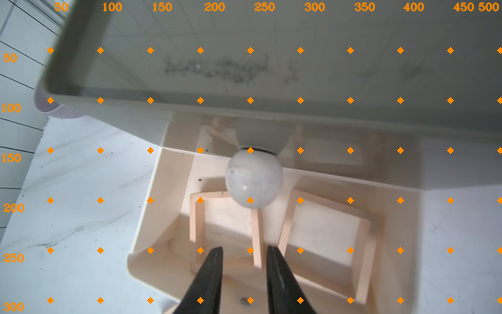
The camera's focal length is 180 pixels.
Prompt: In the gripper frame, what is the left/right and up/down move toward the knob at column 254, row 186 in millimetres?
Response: 4 mm right / 44 mm up

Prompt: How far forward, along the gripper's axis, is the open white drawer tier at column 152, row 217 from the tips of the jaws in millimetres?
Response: 58 mm

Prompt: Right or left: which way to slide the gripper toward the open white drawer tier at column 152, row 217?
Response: left

